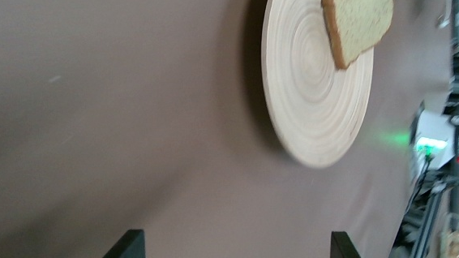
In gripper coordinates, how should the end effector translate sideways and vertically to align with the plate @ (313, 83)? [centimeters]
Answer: Go 8.7 cm right and 8.8 cm up.
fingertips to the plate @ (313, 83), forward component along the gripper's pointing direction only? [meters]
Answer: Looks like 0.291 m.
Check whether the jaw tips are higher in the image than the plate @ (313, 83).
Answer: No.
